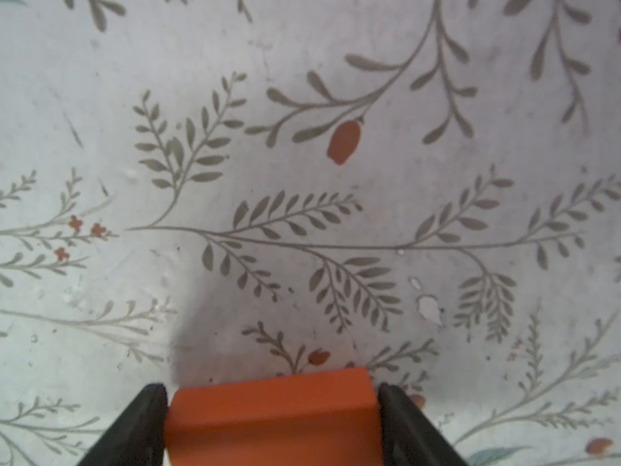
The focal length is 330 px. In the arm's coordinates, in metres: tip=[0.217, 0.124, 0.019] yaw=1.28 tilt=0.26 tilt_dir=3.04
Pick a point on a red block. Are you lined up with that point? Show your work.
Red block: pixel (272, 440)
Going straight down, the gripper lands at: (270, 404)
Gap right in the picture ~ 0.001 m
Gap up in the picture ~ -0.005 m
Picture right, in the arm's axes = (cos(yaw), sin(yaw)) = (cos(1.28), sin(1.28)) = (0.287, 0.958)
Picture up, in the arm's axes = (-sin(yaw), cos(yaw)) = (-0.958, 0.287)
Move = gap right * picture right + gap up * picture up = 0.001 * (0.287, 0.958) + (-0.005) * (-0.958, 0.287) = (0.005, 0.000) m
Target = tip + move = (0.217, 0.124) + (0.005, 0.000) = (0.222, 0.124) m
Length of the move = sqrt(0.005**2 + 0.000**2) = 0.005 m
Lined up (within 0.02 m)? 0.005 < 0.02, so yes
